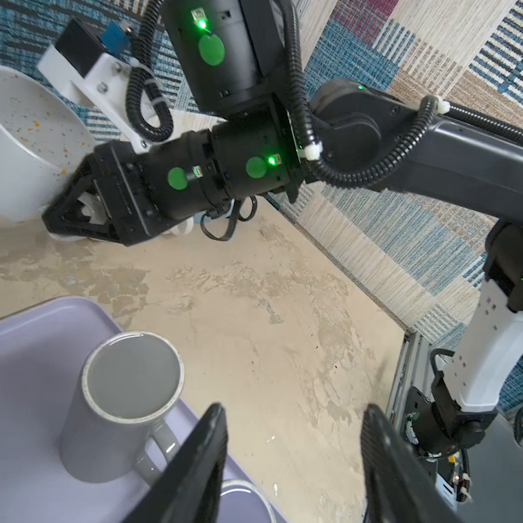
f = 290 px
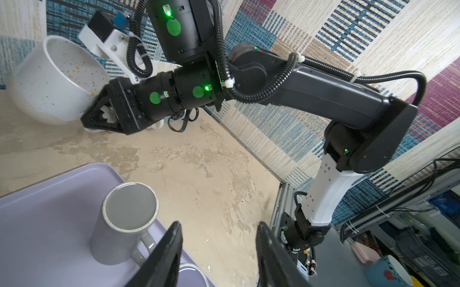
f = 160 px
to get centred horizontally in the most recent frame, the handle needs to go right.
